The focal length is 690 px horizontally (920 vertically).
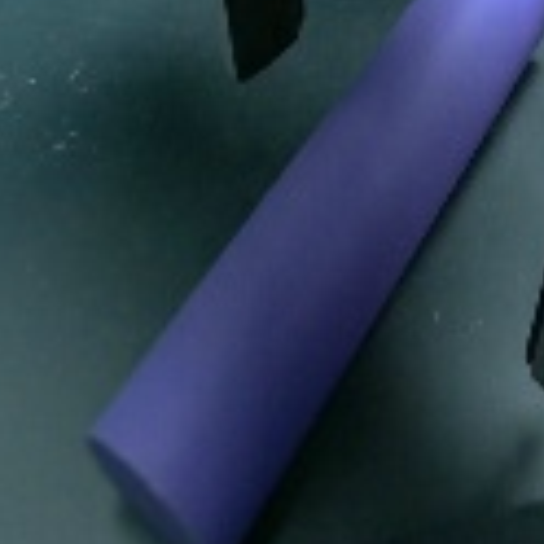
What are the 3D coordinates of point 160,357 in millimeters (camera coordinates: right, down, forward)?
(-21, 12, 132)

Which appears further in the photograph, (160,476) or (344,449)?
(344,449)

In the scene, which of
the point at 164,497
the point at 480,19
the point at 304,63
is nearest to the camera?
the point at 164,497

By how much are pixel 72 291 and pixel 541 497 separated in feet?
0.391

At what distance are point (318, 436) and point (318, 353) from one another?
23mm

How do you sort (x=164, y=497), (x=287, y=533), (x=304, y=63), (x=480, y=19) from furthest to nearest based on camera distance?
(x=304, y=63) > (x=480, y=19) > (x=287, y=533) > (x=164, y=497)

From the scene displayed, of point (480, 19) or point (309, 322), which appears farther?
point (480, 19)

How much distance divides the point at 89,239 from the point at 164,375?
2.70 inches

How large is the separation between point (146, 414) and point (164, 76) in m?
0.111

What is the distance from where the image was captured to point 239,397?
127mm

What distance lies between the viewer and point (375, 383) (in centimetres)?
15.8

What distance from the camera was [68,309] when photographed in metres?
0.178

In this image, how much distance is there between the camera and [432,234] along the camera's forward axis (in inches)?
6.94

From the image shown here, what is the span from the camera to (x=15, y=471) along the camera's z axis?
15.8 cm

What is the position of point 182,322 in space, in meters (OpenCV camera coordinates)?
(-0.017, 0.007, 0.136)

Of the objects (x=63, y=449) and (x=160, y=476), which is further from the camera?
(x=63, y=449)

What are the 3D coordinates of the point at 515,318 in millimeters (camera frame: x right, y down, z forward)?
(60, 8, 161)

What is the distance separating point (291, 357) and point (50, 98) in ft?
0.391

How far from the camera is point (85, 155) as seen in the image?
20.2 centimetres

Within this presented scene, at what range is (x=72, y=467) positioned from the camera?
0.157m

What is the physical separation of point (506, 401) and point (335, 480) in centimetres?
4.2

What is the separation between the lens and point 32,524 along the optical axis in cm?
15.2

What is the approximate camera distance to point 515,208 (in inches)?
6.97
